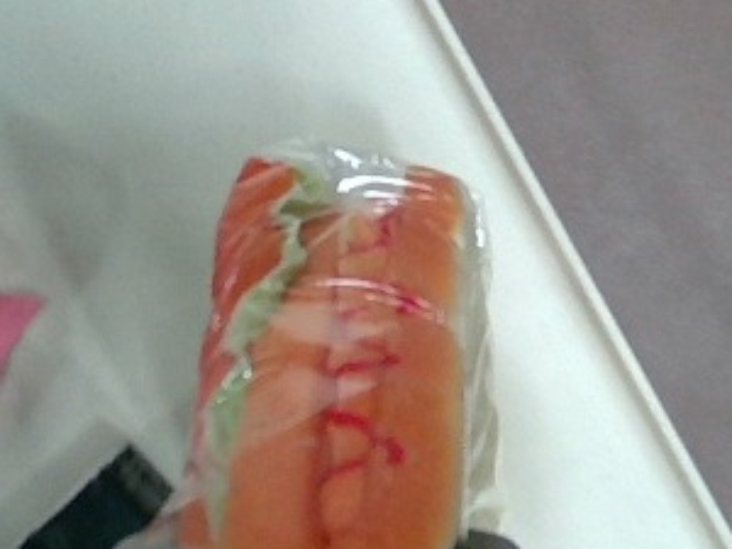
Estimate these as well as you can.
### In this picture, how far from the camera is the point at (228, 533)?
Looks like 11.7 cm.

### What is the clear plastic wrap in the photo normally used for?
It keeps food fresh and clean.

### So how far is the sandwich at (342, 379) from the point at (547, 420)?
I'd say 14.9 cm.

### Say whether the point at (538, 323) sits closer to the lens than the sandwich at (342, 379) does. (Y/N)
N

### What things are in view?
Wrapped hot dog bun, white surface, dark object, pink patch

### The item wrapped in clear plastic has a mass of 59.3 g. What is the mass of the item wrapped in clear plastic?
59.3 g

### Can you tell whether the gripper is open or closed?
No, too little of it shows

